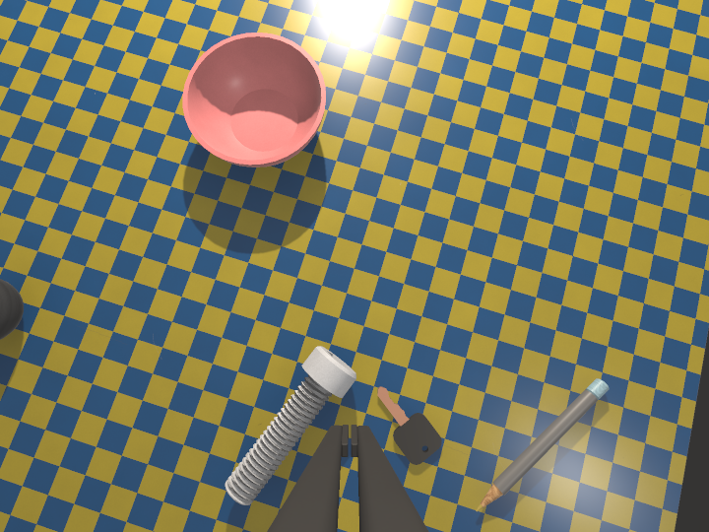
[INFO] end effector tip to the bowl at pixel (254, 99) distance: 229 millimetres.
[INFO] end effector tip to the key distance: 102 millimetres.
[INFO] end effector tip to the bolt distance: 82 millimetres.
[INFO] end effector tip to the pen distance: 149 millimetres.
